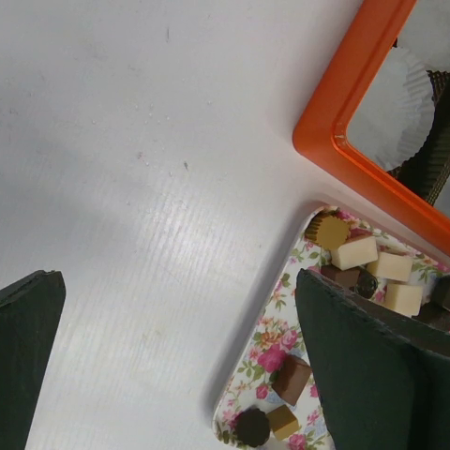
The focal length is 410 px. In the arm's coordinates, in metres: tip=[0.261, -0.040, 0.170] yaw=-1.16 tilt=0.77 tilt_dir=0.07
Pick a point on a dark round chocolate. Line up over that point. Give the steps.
Dark round chocolate: at (250, 430)
Going straight down, the gripper lands at: (115, 221)
Error right in the picture ≈ 0.103 m
Error up in the picture ≈ -0.176 m
Picture right, in the arm's axes = (cos(yaw), sin(yaw)) = (cos(-1.16), sin(-1.16)) = (0.399, -0.917)
Picture up, in the arm's axes = (-sin(yaw), cos(yaw)) = (0.917, 0.399)
Move = error right × picture right + error up × picture up = 0.103 × (0.399, -0.917) + (-0.176) × (0.917, 0.399) = (-0.120, -0.165) m
New position = tip + move = (0.261, -0.040) + (-0.120, -0.165) = (0.141, -0.205) m
Length of the move = √((-0.120)² + (-0.165)²) = 0.204 m
Already lined up (within 0.02 m)? 0.204 ≥ 0.02, so no
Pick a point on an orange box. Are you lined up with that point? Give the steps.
Orange box: at (322, 145)
Going straight down, the gripper lands at: (115, 221)
Error right in the picture ≈ 0.141 m
Error up in the picture ≈ 0.054 m
Picture right, in the arm's axes = (cos(yaw), sin(yaw)) = (cos(-1.16), sin(-1.16)) = (0.399, -0.917)
Picture up, in the arm's axes = (-sin(yaw), cos(yaw)) = (0.917, 0.399)
Move = error right × picture right + error up × picture up = 0.141 × (0.399, -0.917) + 0.054 × (0.917, 0.399) = (0.106, -0.108) m
New position = tip + move = (0.261, -0.040) + (0.106, -0.108) = (0.367, -0.148) m
Length of the move = √(0.106² + (-0.108)²) = 0.151 m
Lined up (within 0.02 m)? 0.151 ≥ 0.02, so no
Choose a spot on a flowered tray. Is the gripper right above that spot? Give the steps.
Flowered tray: at (276, 341)
Going straight down, the gripper lands at: (115, 221)
Error right in the picture ≈ 0.131 m
Error up in the picture ≈ -0.107 m
Picture right, in the arm's axes = (cos(yaw), sin(yaw)) = (cos(-1.16), sin(-1.16)) = (0.399, -0.917)
Picture up, in the arm's axes = (-sin(yaw), cos(yaw)) = (0.917, 0.399)
Move = error right × picture right + error up × picture up = 0.131 × (0.399, -0.917) + (-0.107) × (0.917, 0.399) = (-0.046, -0.163) m
New position = tip + move = (0.261, -0.040) + (-0.046, -0.163) = (0.215, -0.203) m
Length of the move = √((-0.046)² + (-0.163)²) = 0.169 m
Lined up (within 0.02 m)? 0.169 ≥ 0.02, so no
